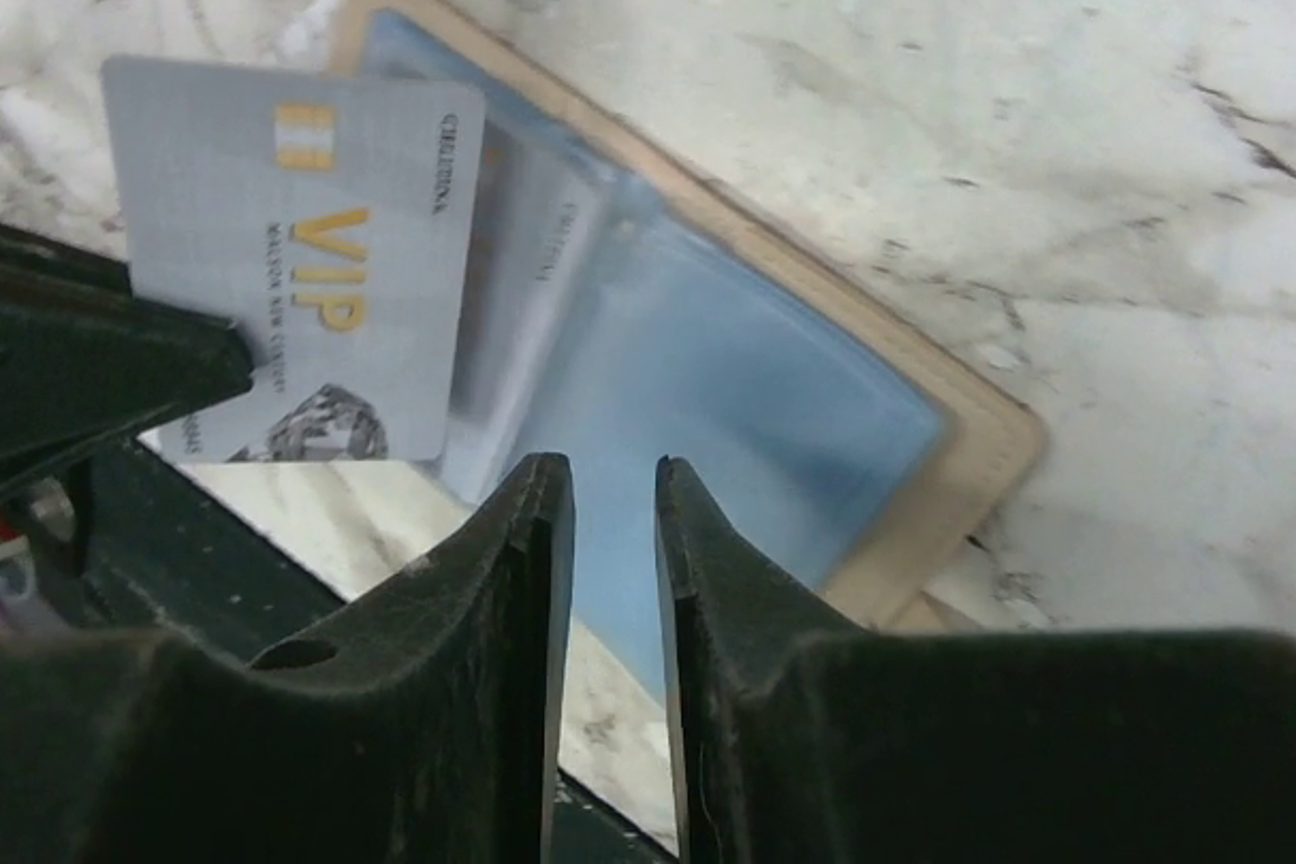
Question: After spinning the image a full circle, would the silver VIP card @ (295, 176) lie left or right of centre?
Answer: left

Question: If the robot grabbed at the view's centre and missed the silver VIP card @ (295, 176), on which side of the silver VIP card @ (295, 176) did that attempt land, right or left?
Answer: right

